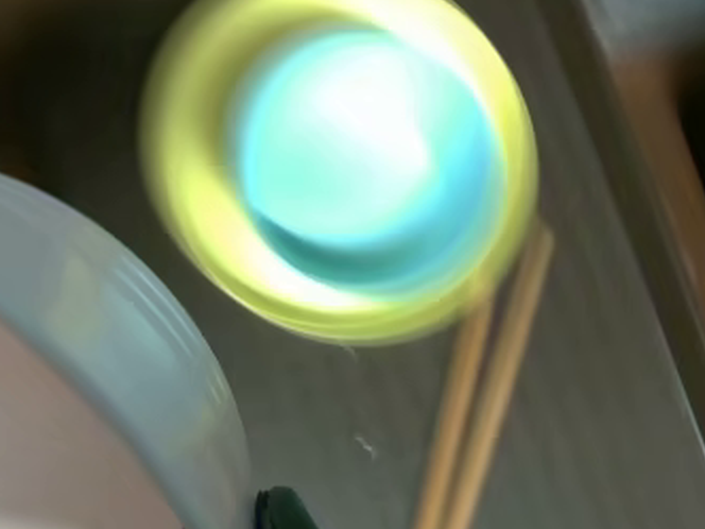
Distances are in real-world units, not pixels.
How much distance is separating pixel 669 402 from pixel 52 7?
14.89 inches

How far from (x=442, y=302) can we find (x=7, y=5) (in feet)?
0.879

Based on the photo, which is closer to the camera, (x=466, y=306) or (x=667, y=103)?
(x=466, y=306)

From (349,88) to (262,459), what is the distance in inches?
7.61

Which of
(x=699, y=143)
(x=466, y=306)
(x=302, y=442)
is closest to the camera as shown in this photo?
(x=302, y=442)

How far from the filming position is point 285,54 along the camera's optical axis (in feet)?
1.169

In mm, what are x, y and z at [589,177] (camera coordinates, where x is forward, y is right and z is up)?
(391, 123, 46)

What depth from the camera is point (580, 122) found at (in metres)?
0.395

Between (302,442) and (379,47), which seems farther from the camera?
(379,47)

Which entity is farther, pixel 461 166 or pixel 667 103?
pixel 667 103

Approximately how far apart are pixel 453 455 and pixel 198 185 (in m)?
0.184

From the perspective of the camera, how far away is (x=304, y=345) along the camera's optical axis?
0.342m

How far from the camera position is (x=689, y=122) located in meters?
0.409

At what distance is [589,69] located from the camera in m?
0.399

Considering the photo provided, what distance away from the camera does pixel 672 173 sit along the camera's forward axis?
0.408 meters

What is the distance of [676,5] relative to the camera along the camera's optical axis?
16.25 inches

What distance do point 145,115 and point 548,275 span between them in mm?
223

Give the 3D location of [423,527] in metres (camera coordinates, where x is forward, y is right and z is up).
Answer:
(0.345, 0.034, -0.129)

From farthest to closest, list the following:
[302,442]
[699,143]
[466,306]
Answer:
[699,143] > [466,306] > [302,442]

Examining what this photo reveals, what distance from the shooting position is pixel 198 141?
0.335m

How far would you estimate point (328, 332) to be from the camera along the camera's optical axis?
0.343 m

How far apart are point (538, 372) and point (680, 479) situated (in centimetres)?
9.2

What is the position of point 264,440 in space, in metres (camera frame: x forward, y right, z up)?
(0.331, -0.043, -0.085)
